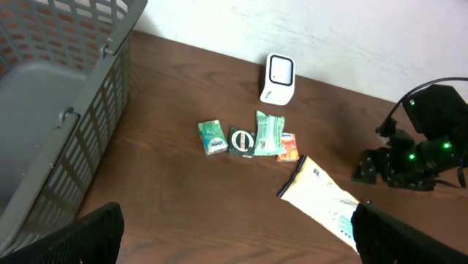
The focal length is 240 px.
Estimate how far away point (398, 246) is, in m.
0.066
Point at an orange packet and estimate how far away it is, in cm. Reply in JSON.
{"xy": [289, 156], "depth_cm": 59.2}
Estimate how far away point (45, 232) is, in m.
0.286
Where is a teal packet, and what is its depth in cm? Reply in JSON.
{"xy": [268, 146], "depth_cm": 57.6}
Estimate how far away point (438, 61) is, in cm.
71.1
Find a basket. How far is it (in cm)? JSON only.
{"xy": [66, 36], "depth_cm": 46.4}
